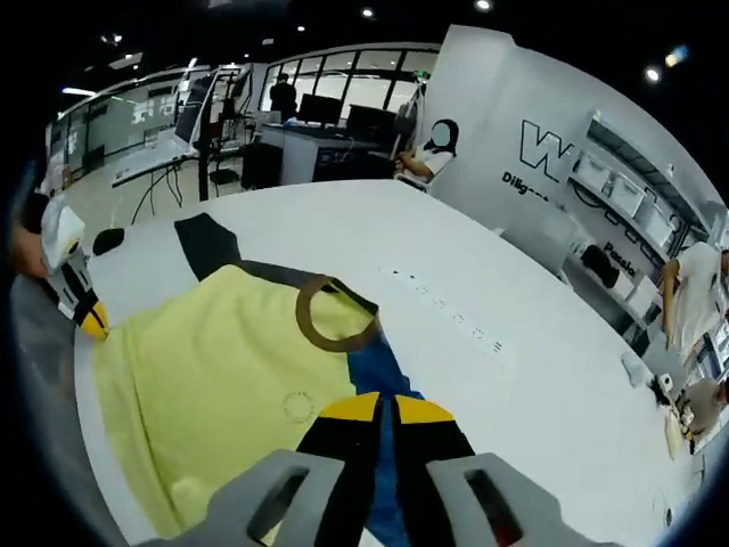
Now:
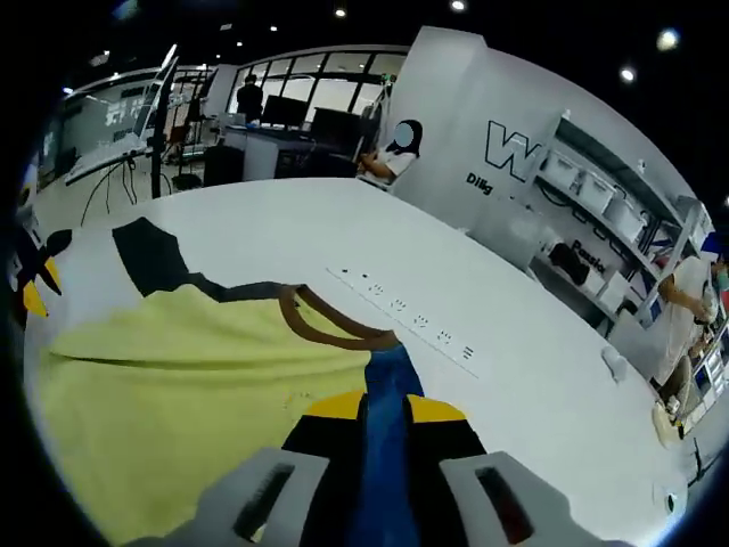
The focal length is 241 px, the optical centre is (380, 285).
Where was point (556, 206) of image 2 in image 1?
[589, 207]
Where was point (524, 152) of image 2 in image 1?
[557, 152]
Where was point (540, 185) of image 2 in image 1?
[573, 185]
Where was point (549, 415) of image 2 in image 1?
[564, 408]
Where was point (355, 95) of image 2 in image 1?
[390, 92]
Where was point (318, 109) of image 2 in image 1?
[353, 107]
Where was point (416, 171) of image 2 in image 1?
[453, 170]
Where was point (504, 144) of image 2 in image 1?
[537, 143]
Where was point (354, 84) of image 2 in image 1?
[388, 82]
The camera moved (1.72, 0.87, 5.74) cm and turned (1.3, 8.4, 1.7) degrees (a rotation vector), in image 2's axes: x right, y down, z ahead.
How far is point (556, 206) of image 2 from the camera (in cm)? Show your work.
Same point in image 1: (589, 207)
Lens distortion: too large to triangulate
Depth by eye ≈ 175.2 cm
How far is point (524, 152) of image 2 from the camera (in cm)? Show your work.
Same point in image 1: (557, 152)
Lens distortion: too large to triangulate
Depth by eye ≈ 173.8 cm
